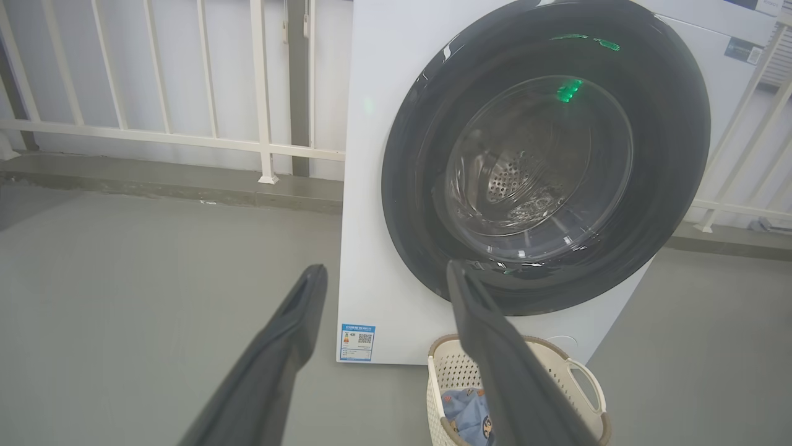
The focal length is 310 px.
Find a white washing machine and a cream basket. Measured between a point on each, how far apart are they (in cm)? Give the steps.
White washing machine: pixel (540, 112), depth ~ 45.2 cm
Cream basket: pixel (455, 375), depth ~ 61.5 cm
Offset across the image ~ 48.6 cm
Depth offset = 61.5 - 45.2 = 16.3 cm
Total distance = sqrt(offset across the image**2 + depth offset**2) = sqrt(48.6**2 + 16.3**2) = 51.3 cm
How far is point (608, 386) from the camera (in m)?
0.687
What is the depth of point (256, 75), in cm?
104.0
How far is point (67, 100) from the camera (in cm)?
107.2
